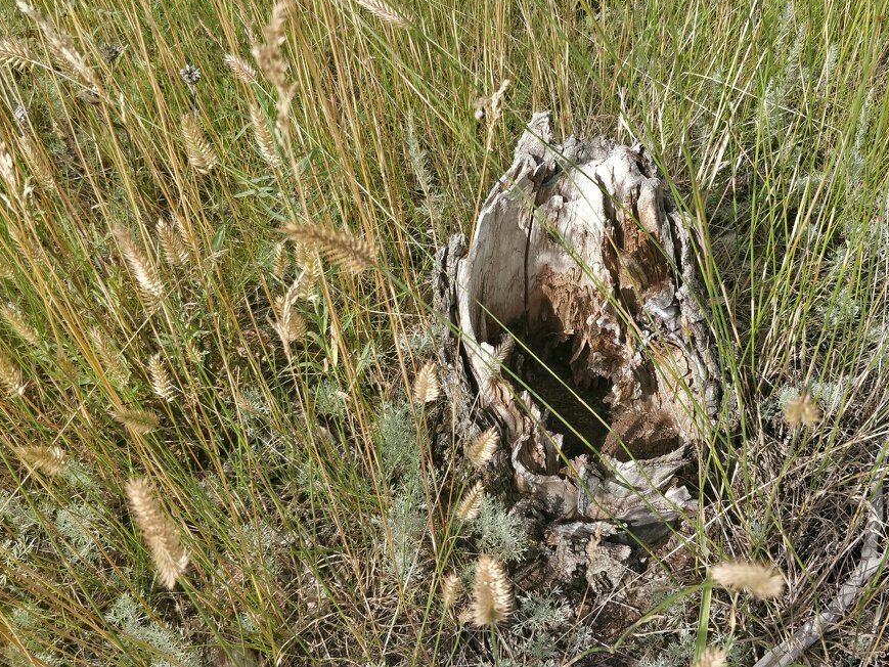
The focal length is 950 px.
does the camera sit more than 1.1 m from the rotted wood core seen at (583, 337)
no
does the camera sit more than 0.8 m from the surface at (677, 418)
no
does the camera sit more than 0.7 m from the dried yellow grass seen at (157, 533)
no
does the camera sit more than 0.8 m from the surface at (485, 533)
no
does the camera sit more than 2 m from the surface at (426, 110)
no
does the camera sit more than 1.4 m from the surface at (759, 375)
no
